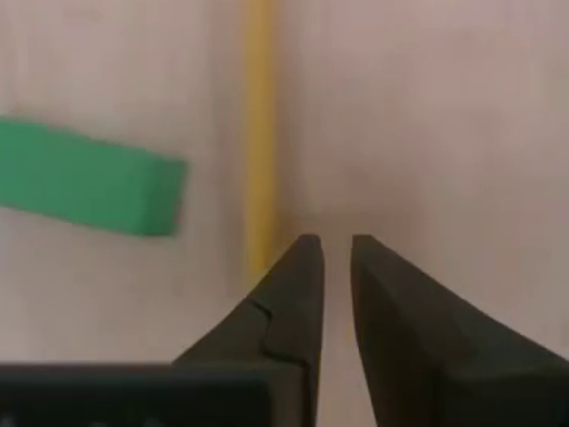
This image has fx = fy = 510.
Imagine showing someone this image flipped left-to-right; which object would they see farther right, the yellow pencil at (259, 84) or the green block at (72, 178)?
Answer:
the green block
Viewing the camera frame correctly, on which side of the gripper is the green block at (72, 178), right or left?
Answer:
left
